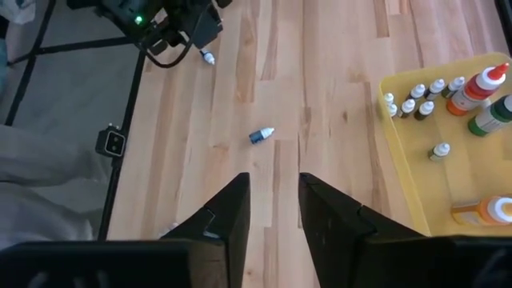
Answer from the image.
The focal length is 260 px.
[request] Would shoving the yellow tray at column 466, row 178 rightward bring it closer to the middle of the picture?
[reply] no
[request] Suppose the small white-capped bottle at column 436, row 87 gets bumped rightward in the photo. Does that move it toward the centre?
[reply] no
